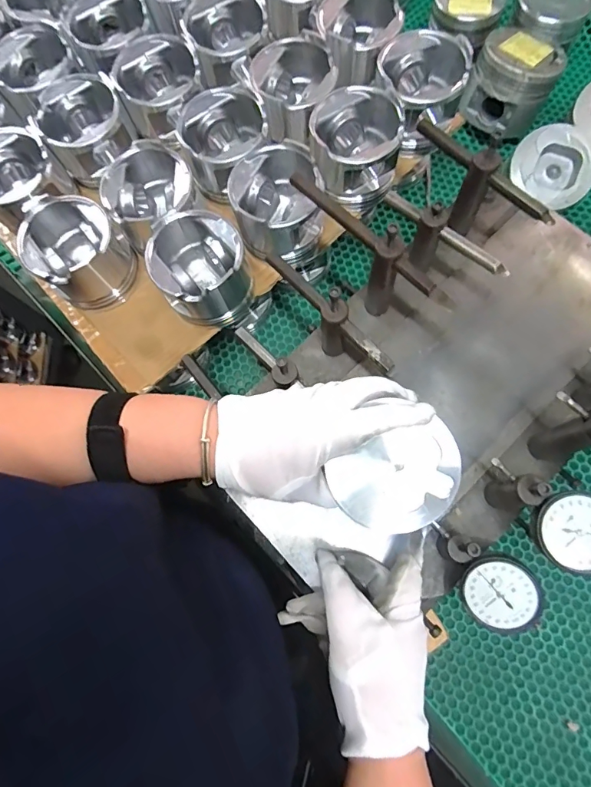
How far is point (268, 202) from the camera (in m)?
0.43
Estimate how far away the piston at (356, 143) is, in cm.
47.5
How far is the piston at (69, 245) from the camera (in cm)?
46.1
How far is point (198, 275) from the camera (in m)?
0.41
